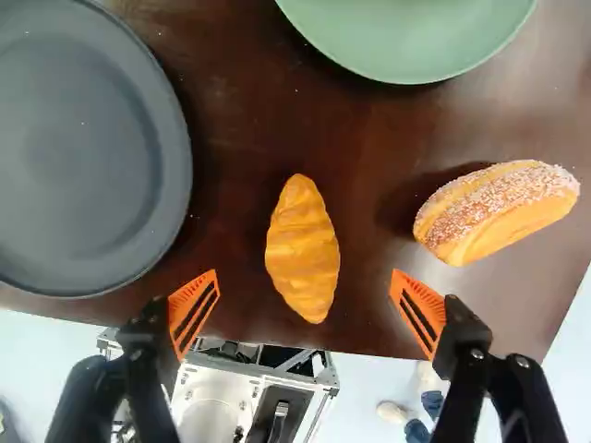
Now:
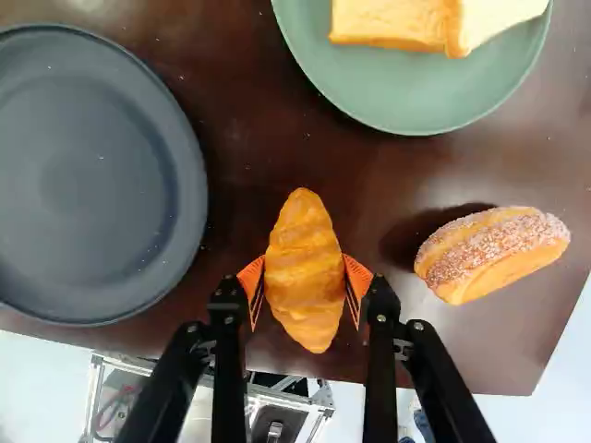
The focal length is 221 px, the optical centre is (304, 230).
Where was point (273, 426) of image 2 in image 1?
[279, 406]
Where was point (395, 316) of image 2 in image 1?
moved
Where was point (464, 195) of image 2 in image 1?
[465, 152]
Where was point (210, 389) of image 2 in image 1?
[211, 370]
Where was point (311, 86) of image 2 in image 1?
[297, 36]
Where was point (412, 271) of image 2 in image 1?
[411, 236]
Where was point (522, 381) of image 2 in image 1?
[530, 351]
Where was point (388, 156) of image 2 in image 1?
[382, 111]
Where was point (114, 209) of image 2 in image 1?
[98, 177]
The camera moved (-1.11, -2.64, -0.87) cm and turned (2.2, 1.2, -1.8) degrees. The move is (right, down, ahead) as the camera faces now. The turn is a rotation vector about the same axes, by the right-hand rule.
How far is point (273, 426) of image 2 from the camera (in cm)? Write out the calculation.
Same point in image 1: (279, 406)
Lens distortion: small
Without the rotation = (279, 406) rotated by (-2.2, -1.2, 1.8) degrees = (268, 420)
Parallax in y = 420 - 426 = -6 px, too small to triangulate
Depth by eye ≈ 55.5 cm
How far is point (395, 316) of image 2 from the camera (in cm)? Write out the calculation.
Same point in image 1: it moved, so can't triangulate
Depth by eye ≈ 12.7 cm
